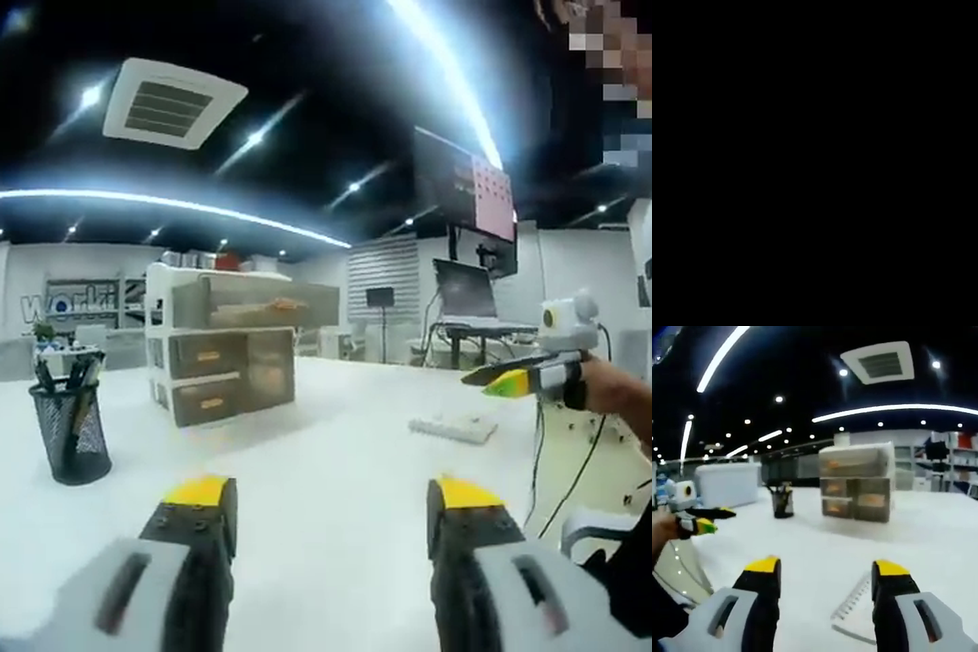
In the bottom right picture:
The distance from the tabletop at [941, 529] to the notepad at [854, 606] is 0.335m.
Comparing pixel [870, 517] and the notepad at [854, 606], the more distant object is pixel [870, 517].
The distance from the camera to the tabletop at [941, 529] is 0.267m.
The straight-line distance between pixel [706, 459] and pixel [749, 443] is 2.215m.
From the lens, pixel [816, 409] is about 3.759m away.
